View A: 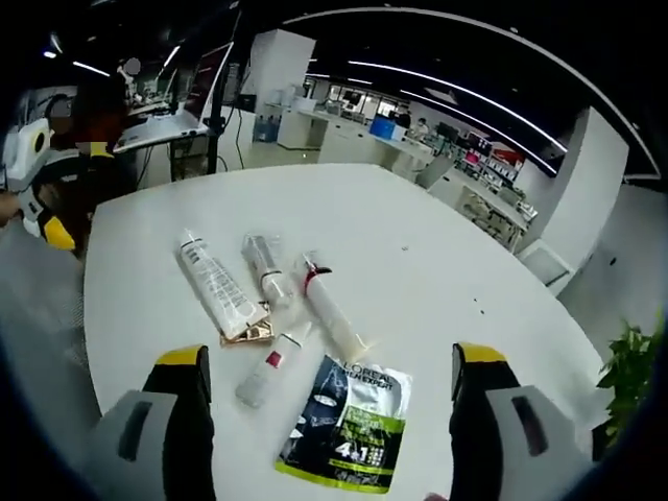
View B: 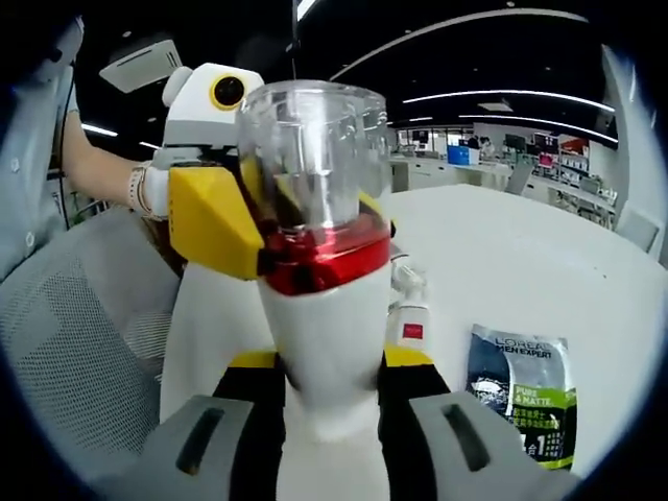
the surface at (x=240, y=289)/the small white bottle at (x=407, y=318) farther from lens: The surface at (x=240, y=289)
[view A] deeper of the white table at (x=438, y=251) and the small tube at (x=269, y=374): The white table
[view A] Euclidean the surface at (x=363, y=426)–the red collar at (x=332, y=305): 0.148 meters
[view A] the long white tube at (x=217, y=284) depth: 0.244 meters
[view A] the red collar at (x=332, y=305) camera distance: 0.258 meters
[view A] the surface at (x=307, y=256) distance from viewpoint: 0.313 meters
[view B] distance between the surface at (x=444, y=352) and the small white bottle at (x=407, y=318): 0.046 meters
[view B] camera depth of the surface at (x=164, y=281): 0.270 meters
